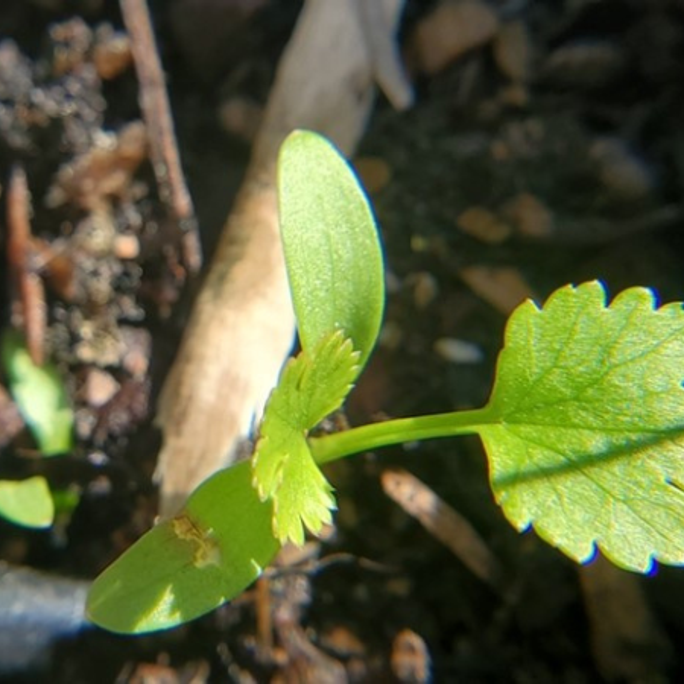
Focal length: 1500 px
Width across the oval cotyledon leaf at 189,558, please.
around 0.5 cm
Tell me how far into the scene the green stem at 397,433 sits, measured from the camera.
around 8.0 cm
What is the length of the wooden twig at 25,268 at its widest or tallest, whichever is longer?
around 1.3 cm
